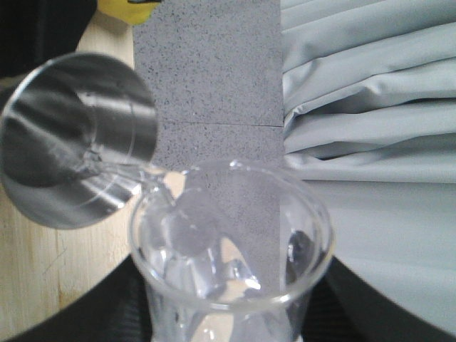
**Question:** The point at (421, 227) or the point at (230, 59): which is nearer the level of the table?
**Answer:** the point at (230, 59)

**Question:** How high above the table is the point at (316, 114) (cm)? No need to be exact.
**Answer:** roughly 5 centimeters

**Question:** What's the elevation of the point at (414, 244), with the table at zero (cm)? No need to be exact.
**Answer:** roughly 17 centimeters

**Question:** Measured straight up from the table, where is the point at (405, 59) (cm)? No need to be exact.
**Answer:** roughly 18 centimeters

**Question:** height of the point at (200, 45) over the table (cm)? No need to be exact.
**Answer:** roughly 0 centimeters

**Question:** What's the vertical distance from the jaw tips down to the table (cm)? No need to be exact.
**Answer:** roughly 15 centimeters

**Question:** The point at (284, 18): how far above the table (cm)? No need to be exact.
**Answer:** roughly 2 centimeters

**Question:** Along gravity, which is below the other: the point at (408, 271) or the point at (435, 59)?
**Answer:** the point at (408, 271)

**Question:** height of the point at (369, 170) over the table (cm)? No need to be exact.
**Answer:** roughly 13 centimeters

